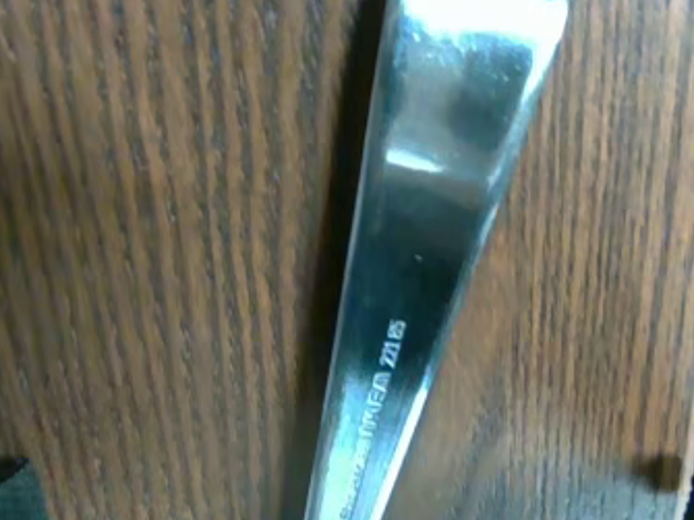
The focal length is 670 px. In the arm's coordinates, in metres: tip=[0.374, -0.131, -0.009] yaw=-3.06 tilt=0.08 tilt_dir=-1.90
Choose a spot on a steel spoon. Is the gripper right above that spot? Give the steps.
Steel spoon: pixel (475, 5)
Where the gripper would land: (355, 495)
Offset right in the picture: about 0.013 m
Offset up in the picture: about 0.064 m
Picture right, in the arm's axes = (cos(yaw), sin(yaw)) = (cos(-3.06), sin(-3.06)) = (-0.997, -0.082)
Picture up, in the arm's axes = (-sin(yaw), cos(yaw)) = (0.082, -0.997)
Move = offset right * picture right + offset up * picture up = 0.013 * (-0.997, -0.082) + 0.064 * (0.082, -0.997) = (-0.008, -0.065) m
Target = tip + move = (0.374, -0.131) + (-0.008, -0.065) = (0.366, -0.196) m
Distance to move = sqrt((-0.008)^2 + (-0.065)^2) = 0.065 m
Lined up (within 0.02 m)? 0.065 >= 0.02, so no
